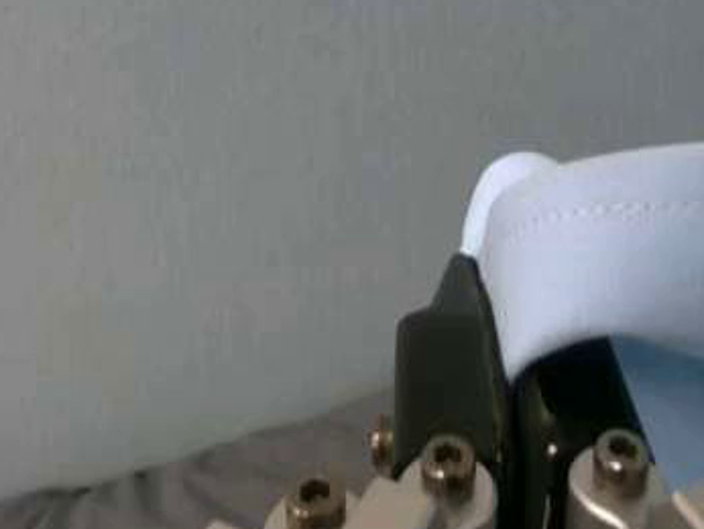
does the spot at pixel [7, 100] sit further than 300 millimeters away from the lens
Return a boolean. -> True
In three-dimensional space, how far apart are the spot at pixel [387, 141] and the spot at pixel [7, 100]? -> 233 millimeters.
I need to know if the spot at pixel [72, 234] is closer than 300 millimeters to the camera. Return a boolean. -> False
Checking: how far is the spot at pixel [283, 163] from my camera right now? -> 421 millimeters.
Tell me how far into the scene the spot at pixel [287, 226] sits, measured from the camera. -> 443 millimeters.
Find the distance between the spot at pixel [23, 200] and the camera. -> 462 millimeters.
